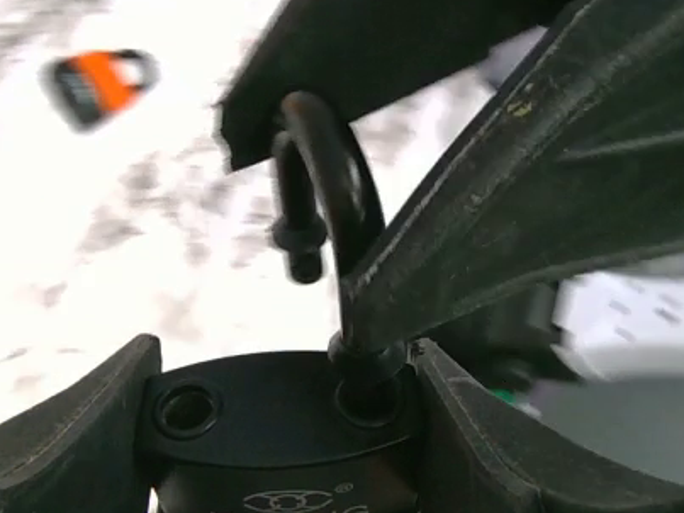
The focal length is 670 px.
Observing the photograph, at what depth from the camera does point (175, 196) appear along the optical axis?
1.564ft

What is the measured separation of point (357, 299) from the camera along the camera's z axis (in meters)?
0.10

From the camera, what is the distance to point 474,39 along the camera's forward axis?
125mm

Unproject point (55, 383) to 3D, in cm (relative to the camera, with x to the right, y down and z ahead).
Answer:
(-18.2, 8.0, 41.1)

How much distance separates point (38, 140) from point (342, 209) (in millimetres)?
392

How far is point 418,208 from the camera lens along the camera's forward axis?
93 mm

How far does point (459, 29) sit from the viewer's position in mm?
122

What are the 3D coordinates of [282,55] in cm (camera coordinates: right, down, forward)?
(-1.0, -3.4, 11.2)

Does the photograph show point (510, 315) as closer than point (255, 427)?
No

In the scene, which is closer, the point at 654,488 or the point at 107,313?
the point at 654,488

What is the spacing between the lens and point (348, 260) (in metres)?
0.10

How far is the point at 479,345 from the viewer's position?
0.49 m

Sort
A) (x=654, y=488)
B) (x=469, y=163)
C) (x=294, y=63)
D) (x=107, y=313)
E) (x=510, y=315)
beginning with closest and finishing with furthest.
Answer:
(x=654, y=488)
(x=469, y=163)
(x=294, y=63)
(x=107, y=313)
(x=510, y=315)

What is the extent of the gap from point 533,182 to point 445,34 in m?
0.05

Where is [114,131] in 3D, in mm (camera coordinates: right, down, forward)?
(-159, -87, 459)

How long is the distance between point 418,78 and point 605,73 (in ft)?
0.17

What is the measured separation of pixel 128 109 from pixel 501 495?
44.8cm

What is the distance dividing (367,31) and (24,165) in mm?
373

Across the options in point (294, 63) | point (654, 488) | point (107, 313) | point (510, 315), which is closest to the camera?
point (654, 488)

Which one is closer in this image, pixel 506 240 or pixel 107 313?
pixel 506 240

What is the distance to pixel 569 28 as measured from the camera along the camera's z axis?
0.08 meters

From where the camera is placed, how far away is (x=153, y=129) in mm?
475

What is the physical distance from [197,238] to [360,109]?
0.37 meters
